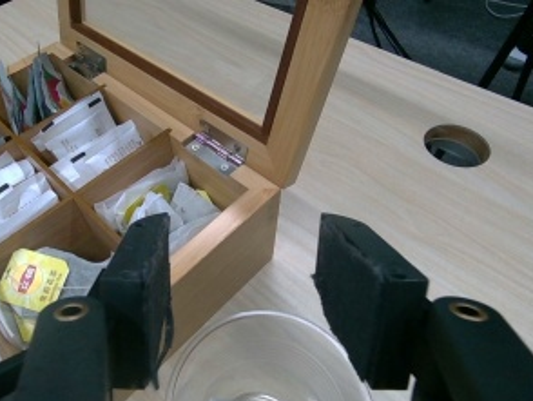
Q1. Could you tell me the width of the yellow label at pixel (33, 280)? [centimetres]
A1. Roughly 3.1 cm.

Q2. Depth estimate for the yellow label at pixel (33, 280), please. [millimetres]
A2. Its depth is about 201 mm.

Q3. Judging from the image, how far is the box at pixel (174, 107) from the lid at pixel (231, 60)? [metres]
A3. Just about 0.192 m.

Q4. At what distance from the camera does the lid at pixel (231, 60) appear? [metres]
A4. Estimated at 0.408 m.

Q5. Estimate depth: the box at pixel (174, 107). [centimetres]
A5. It's about 24.7 cm away.

